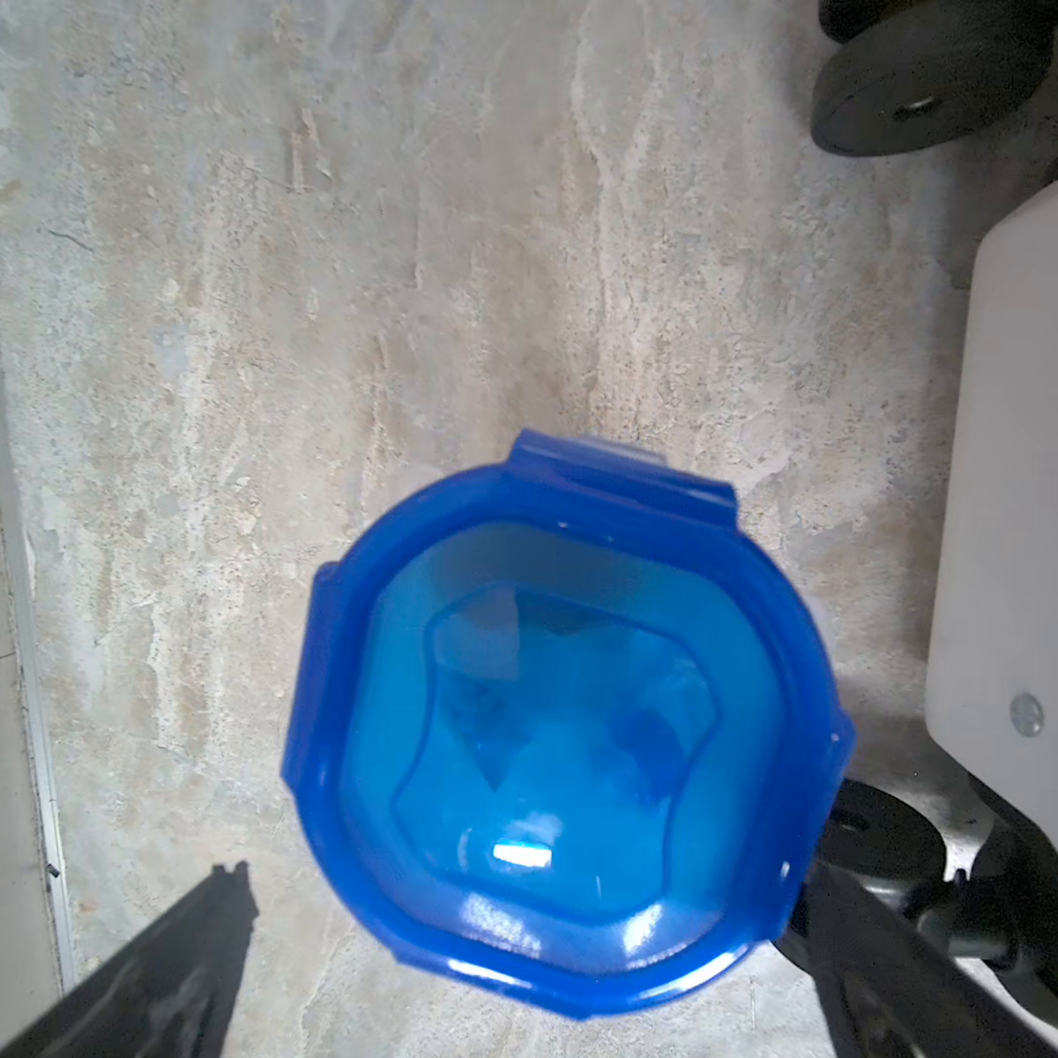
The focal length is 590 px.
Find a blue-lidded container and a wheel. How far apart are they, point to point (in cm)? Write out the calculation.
Blue-lidded container: pixel (571, 560), depth: about 9.2 cm
Wheel: pixel (948, 63), depth: about 15.5 cm
Offset across the image: about 15.9 cm
Depth offset = 15.5 - 9.2 = 6.3 cm
Total distance = sqrt(offset across the image^2 + depth offset^2) = sqrt(15.9^2 + 6.3^2) = 17.1 cm
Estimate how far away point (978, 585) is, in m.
0.173
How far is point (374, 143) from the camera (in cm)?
21.4
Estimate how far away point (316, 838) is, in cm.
9.6
